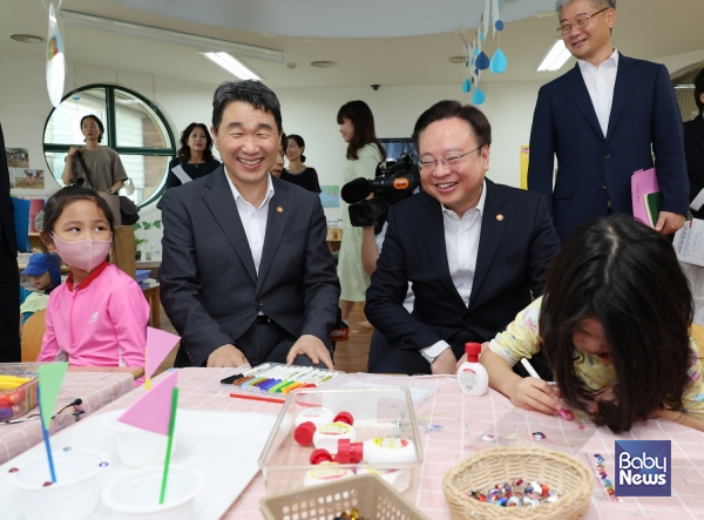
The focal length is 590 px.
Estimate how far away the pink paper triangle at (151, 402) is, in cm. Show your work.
Endpoints: (174, 369), (162, 434)
True size ≈ 6.9 cm
Apparent size = √((174 − 162)² + (434 − 369)²) = 66 px
Distance = focal length × true size ÷ apparent size = 590 × 6.9 ÷ 66 = 61.7 cm
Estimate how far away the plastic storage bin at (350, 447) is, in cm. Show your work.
Endpoints: (259, 460), (422, 456)
True size ≈ 22.5 cm
Apparent size = √((422 − 259)² + (460 − 456)²) = 163 px
Distance = focal length × true size ÷ apparent size = 590 × 22.5 ÷ 163 = 81.4 cm
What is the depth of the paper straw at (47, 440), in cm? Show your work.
Endpoints: (38, 389), (53, 482)
True size ≈ 10.8 cm
Apparent size = √((53 − 38)² + (482 − 389)²) = 94 px
Distance = focal length × true size ÷ apparent size = 590 × 10.8 ÷ 94 = 67.8 cm
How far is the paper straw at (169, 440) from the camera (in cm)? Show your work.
Endpoints: (176, 387), (162, 503)
True size ≈ 12.8 cm
Apparent size = √((176 − 162)² + (503 − 387)²) = 117 px
Distance = focal length × true size ÷ apparent size = 590 × 12.8 ÷ 117 = 64.5 cm
